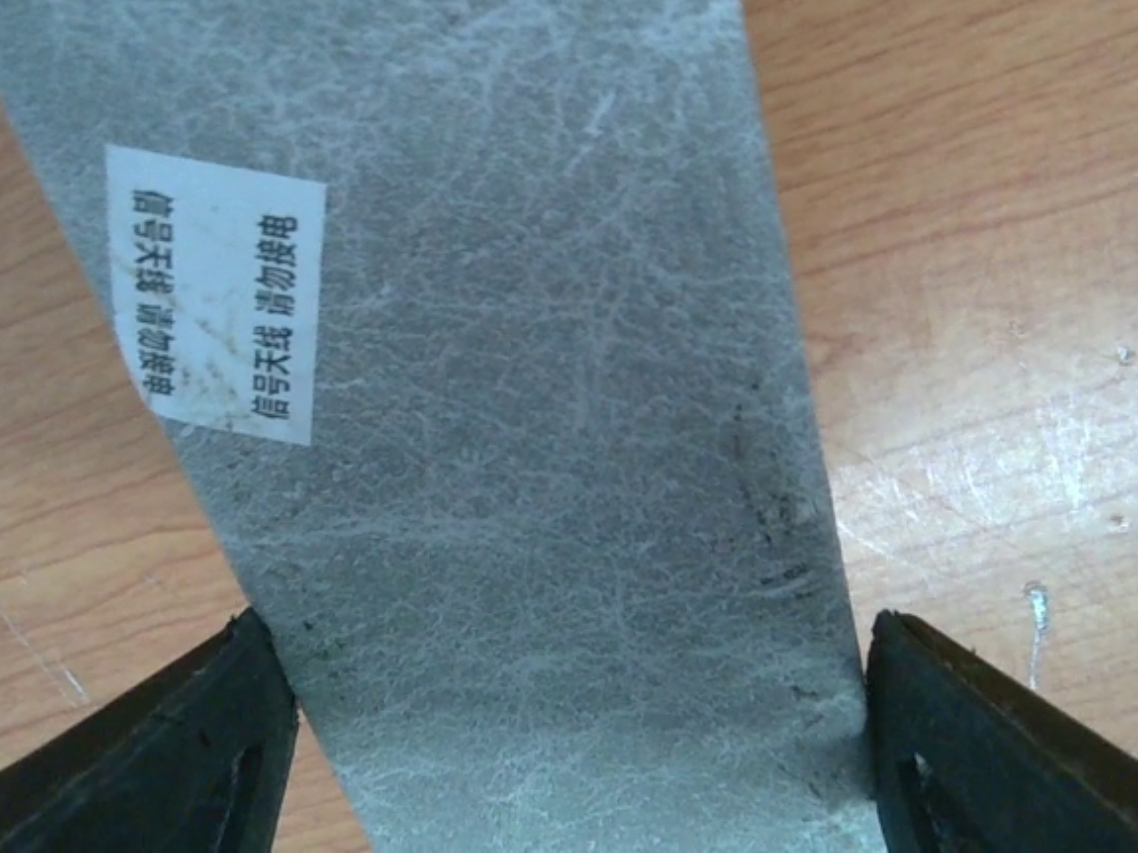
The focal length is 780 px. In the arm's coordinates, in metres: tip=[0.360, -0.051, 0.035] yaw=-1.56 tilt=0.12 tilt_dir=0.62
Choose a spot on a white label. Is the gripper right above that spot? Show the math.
White label: pixel (212, 244)
Where the gripper would land: (576, 663)
Error right in the image ≈ -0.032 m
Error up in the image ≈ 0.053 m
Image right, in the arm's axes = (cos(yaw), sin(yaw)) = (cos(-1.56), sin(-1.56)) = (0.011, -1.000)
Image up, in the arm's axes = (-sin(yaw), cos(yaw)) = (1.000, 0.011)
Move = error right * image right + error up * image up = -0.032 * (0.011, -1.000) + 0.053 * (1.000, 0.011) = (0.053, 0.033) m
New position = tip + move = (0.360, -0.051) + (0.053, 0.033) = (0.413, -0.018) m
Length of the move = sqrt(0.053^2 + 0.033^2) = 0.062 m
Lined up (within 0.02 m)? 0.062 >= 0.02, so no
